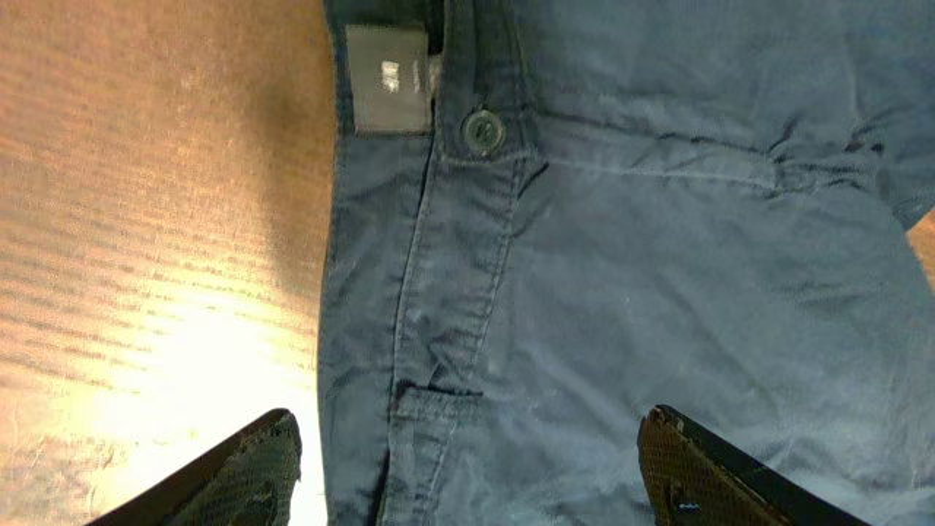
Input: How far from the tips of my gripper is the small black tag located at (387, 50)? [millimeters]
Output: Around 151 mm
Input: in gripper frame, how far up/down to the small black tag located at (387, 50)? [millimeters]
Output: 66 mm up
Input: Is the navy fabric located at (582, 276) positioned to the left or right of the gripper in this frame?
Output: Right
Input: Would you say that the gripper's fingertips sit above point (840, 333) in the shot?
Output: No
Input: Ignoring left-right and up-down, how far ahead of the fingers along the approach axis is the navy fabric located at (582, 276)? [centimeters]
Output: Around 13.4 cm
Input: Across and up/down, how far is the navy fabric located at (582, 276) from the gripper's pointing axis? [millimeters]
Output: 54 mm right, 35 mm down
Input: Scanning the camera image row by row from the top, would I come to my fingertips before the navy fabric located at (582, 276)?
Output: No
